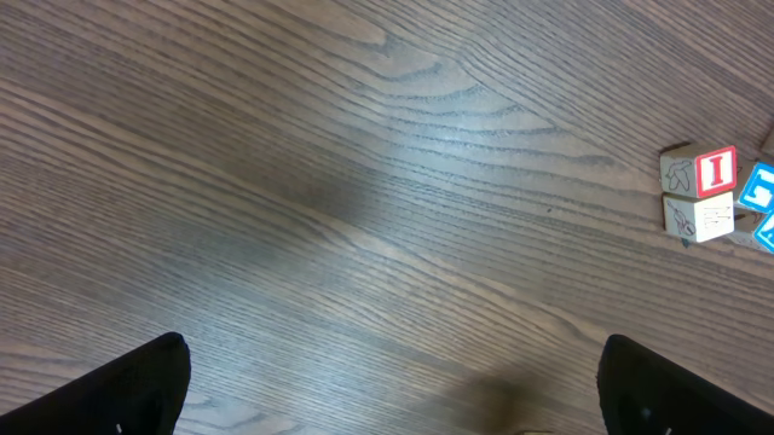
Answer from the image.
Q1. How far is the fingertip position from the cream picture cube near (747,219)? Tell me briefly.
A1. About 33 centimetres straight-line.

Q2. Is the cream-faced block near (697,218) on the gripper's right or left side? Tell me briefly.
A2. Right for the cream-faced block near (697,218).

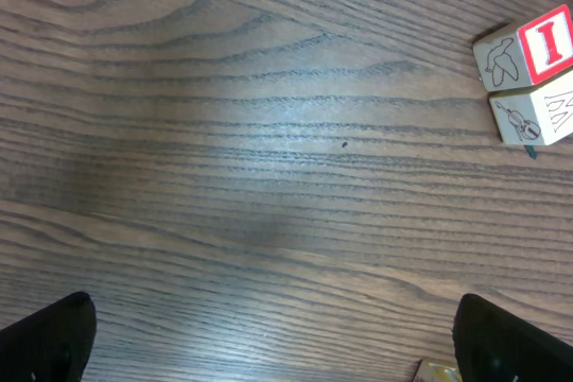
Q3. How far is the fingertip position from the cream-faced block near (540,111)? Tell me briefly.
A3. About 18 centimetres straight-line.

